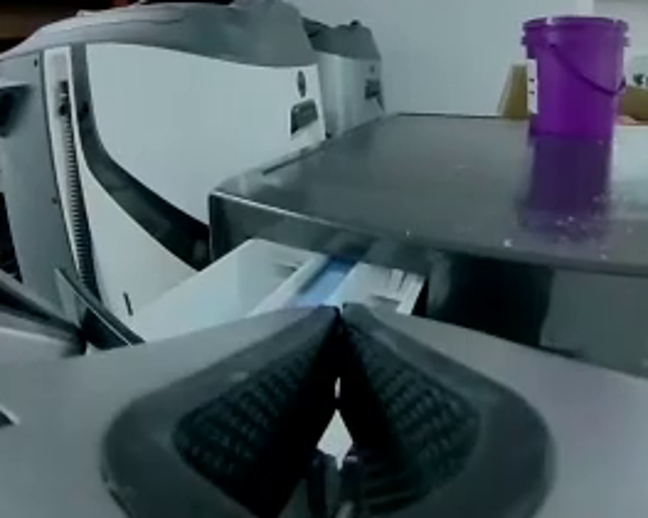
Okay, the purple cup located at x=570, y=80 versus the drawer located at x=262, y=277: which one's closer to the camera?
The drawer.
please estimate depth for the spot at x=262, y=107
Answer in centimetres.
Approx. 56 cm.
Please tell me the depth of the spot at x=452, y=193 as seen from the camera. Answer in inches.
Approx. 12 in.
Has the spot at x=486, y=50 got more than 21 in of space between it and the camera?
Yep.
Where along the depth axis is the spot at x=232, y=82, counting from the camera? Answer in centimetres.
Approx. 51 cm.
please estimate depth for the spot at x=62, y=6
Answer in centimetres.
Approx. 120 cm.
